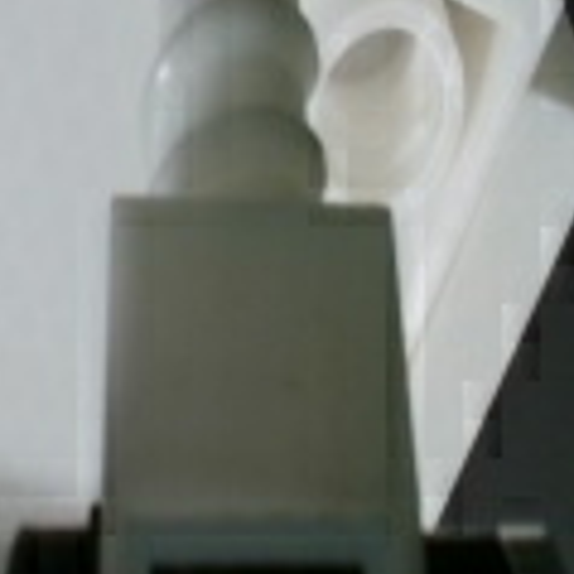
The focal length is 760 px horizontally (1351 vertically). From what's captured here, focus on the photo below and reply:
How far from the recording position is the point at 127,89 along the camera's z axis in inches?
7.02

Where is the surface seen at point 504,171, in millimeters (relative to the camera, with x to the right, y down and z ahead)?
(44, -13, 160)

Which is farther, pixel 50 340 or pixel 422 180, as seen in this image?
pixel 50 340

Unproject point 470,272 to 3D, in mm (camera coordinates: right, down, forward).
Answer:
(39, -2, 171)

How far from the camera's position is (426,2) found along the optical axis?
150 mm

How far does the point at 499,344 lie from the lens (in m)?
0.181

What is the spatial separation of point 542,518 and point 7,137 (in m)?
0.185

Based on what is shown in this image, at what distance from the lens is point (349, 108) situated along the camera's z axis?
0.576 feet

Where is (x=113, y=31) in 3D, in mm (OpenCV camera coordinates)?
(-40, -33, 172)

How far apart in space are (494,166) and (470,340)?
0.029 meters

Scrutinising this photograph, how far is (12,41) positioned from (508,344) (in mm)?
120

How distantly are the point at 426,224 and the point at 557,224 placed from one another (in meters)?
0.026

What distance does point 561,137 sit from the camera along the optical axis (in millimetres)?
158

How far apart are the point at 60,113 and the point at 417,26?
85 millimetres

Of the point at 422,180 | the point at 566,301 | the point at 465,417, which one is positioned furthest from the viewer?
the point at 566,301

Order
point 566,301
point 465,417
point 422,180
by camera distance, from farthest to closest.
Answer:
point 566,301
point 465,417
point 422,180

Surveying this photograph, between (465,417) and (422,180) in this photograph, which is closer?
(422,180)

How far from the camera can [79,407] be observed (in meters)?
0.220

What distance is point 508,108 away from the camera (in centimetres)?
15.4

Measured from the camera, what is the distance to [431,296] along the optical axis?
0.174 m

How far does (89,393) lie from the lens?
218 mm

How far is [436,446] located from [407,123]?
5.2 centimetres
